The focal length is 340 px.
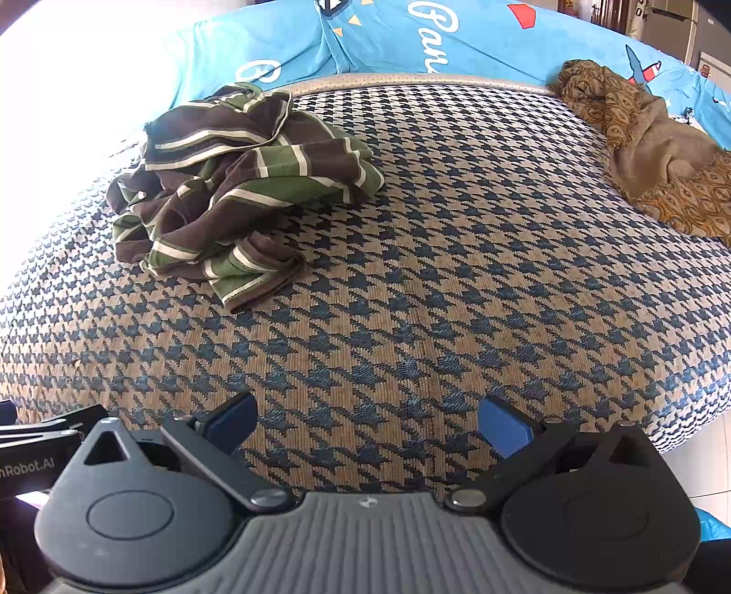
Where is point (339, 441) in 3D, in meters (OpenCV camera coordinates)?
(-0.015, 0.064, 0.167)

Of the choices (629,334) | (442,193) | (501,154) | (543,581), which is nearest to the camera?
(543,581)

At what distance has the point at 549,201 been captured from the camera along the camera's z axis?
26.9 centimetres

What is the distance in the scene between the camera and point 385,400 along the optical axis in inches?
7.00

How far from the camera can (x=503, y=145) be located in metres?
0.325

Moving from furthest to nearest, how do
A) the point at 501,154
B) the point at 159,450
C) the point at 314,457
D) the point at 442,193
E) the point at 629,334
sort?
the point at 501,154, the point at 442,193, the point at 629,334, the point at 314,457, the point at 159,450

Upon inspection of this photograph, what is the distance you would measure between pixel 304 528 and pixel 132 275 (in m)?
0.285

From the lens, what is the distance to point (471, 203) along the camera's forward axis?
0.268 m

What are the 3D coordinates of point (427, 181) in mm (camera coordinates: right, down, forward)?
(55, -124, 290)

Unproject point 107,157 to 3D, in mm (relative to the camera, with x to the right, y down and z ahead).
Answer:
(-453, -278, 412)

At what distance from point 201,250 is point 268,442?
135 millimetres

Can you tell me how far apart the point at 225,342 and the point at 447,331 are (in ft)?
0.451

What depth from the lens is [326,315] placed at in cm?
20.9

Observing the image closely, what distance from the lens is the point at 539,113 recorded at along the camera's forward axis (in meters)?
0.376

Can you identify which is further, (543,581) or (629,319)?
(629,319)

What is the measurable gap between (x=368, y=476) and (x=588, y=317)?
17.6cm

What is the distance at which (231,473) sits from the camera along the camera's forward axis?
6.2cm

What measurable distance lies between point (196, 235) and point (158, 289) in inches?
2.60

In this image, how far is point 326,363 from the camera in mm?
191

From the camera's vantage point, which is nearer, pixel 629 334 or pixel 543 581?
pixel 543 581

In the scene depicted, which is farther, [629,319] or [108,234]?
[108,234]

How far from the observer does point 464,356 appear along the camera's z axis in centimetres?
18.9

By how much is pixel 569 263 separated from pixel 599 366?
86mm
